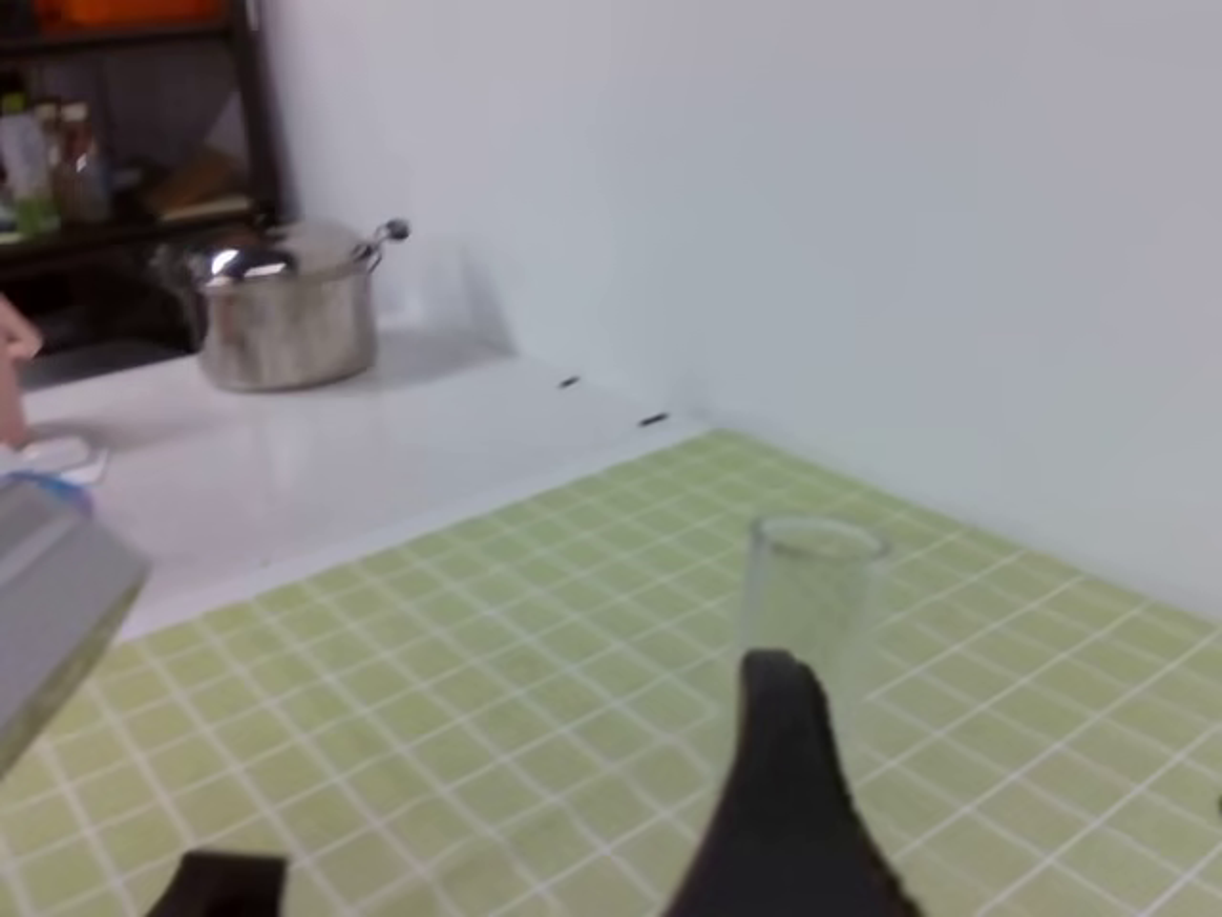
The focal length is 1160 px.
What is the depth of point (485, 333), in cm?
130.9
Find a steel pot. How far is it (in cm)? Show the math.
Position in the image: (287, 291)
Endpoints: (297, 224), (311, 384)
Span in pixels = sqrt((311 - 297)^2 + (384 - 224)^2) = 161 px
Actual span: about 16.7 cm
Depth = focal length * actual span / span in pixels = 1160 * 16.7 / 161 = 120.3 cm
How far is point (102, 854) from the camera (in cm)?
57.3
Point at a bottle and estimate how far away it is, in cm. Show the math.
Position in the image: (83, 186)
Endpoints: (70, 103), (87, 222)
Span in pixels = sqrt((87 - 70)^2 + (222 - 103)^2) = 120 px
Actual span: about 15.9 cm
Depth = focal length * actual span / span in pixels = 1160 * 15.9 / 120 = 153.7 cm
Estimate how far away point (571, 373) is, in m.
1.20
